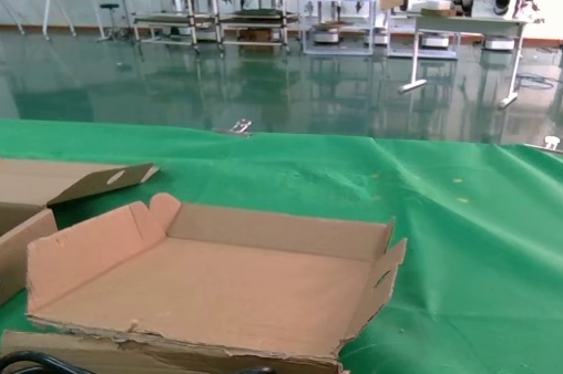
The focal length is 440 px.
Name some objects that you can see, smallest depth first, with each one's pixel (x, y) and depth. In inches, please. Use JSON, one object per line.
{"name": "white folding table", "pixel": [491, 27], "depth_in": 106.6}
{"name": "brown cardboard box", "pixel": [248, 34], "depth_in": 190.6}

